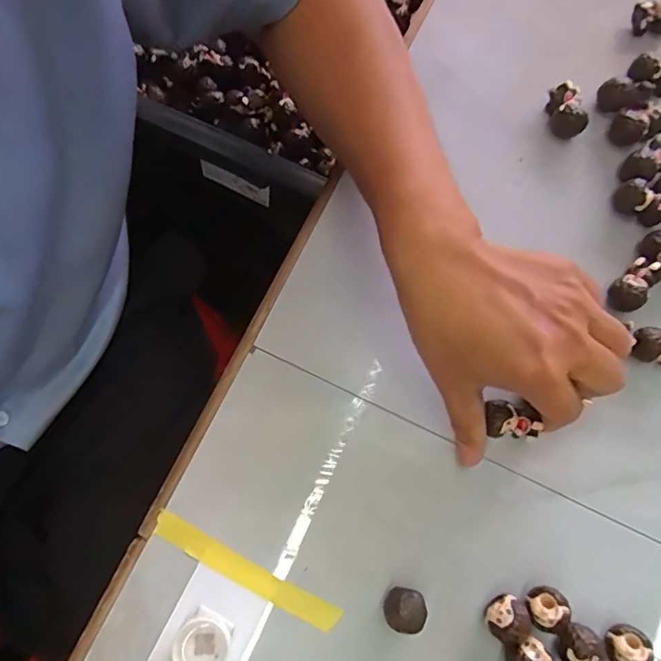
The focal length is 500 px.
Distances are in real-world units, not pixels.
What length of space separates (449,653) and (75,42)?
0.40 meters

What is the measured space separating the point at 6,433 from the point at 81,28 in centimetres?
27.3

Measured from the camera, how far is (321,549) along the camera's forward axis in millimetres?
322

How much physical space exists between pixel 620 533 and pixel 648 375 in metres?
0.11

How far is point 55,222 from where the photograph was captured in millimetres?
304

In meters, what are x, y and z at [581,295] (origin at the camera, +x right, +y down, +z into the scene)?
(0.140, -0.019, 0.283)

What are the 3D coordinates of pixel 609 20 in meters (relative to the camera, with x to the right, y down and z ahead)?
(0.247, -0.274, 0.454)

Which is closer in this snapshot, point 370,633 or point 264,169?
point 370,633

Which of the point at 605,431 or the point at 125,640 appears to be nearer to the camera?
the point at 125,640

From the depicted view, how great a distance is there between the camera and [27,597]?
411 mm

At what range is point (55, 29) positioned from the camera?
242 millimetres

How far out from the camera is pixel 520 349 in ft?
0.89

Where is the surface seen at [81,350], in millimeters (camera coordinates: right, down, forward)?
(-201, 16, 405)

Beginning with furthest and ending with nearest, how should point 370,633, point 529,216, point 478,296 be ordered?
point 529,216
point 370,633
point 478,296

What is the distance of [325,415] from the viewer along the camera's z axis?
13.52 inches

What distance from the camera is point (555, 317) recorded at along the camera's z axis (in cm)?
27.5

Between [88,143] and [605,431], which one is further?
[605,431]

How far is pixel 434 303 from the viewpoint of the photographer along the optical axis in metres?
0.29

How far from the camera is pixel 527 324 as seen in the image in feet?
0.89

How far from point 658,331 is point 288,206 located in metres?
0.34

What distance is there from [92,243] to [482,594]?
34.4 centimetres

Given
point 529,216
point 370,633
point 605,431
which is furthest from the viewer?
point 529,216

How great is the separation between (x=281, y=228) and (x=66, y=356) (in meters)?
0.25
